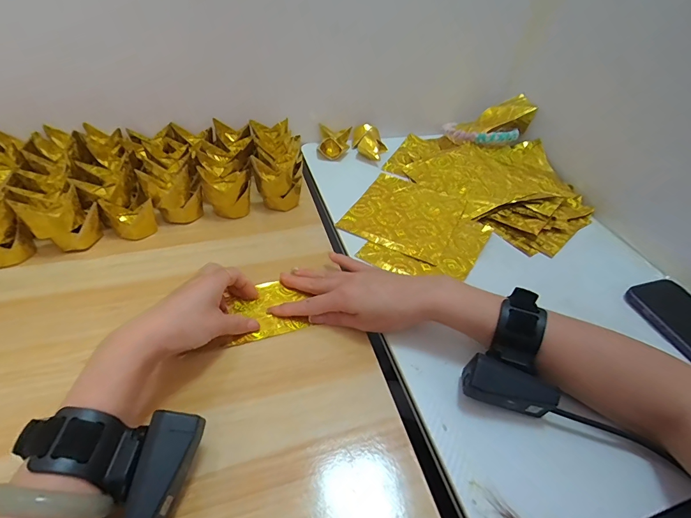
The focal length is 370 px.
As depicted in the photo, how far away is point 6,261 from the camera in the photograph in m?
0.396

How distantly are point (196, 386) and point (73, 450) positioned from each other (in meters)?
0.108

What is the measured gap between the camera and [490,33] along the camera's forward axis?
662mm

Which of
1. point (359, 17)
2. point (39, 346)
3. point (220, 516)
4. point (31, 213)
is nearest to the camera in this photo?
point (220, 516)

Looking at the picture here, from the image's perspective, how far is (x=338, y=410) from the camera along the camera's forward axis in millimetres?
311

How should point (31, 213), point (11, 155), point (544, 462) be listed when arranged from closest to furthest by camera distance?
1. point (544, 462)
2. point (31, 213)
3. point (11, 155)

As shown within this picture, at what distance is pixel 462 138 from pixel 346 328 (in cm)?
41.9

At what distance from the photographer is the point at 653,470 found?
0.930 ft

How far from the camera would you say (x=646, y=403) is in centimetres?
27.5

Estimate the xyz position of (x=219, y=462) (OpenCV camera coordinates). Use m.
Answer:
(-0.095, 0.153, 0.276)

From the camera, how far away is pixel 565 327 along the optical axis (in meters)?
0.304

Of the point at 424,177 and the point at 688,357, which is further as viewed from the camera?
the point at 424,177

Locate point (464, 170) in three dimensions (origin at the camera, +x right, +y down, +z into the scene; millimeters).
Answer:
(182, -136, 559)

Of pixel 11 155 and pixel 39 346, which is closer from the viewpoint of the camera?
pixel 39 346

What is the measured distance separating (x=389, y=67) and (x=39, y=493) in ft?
2.138

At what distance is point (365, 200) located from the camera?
0.519m

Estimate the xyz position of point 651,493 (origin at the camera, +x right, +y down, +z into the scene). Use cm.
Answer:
(22.8, 17.5, 27.2)

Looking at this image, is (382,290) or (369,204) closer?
(382,290)

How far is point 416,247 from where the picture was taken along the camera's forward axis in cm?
45.3

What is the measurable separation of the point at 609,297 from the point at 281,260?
0.384m

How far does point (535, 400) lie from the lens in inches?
11.47

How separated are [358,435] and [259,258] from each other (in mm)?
239

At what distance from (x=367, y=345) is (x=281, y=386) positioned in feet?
0.297
